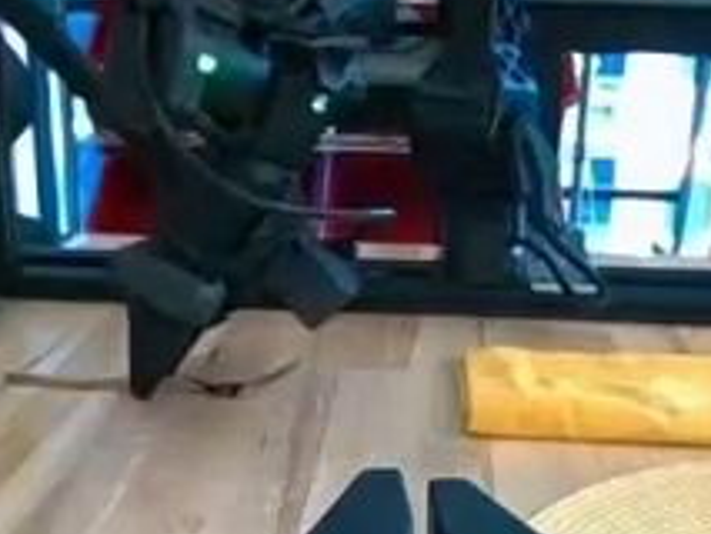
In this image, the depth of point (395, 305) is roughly 0.78 metres.
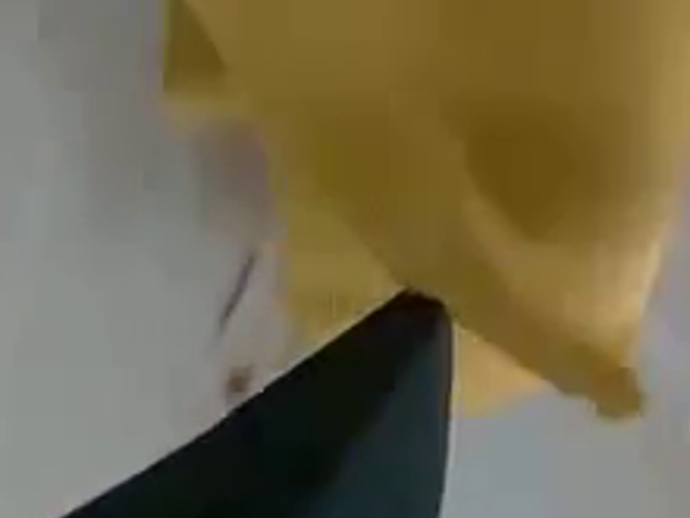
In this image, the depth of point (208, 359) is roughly 0.16 metres.
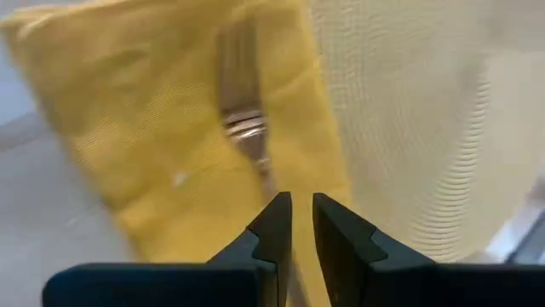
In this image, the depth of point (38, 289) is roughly 0.11 metres.
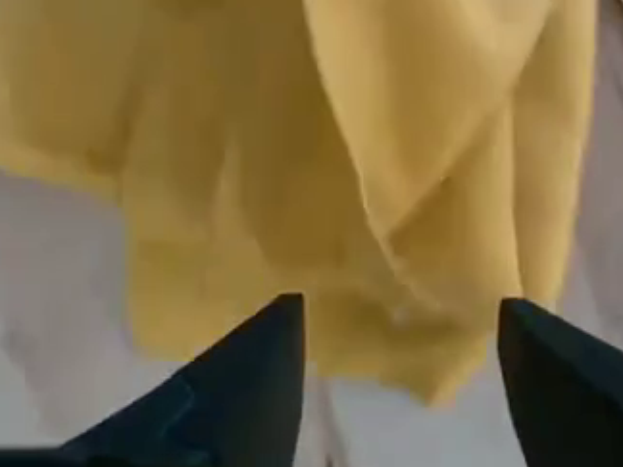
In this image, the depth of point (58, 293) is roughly 0.20 metres.
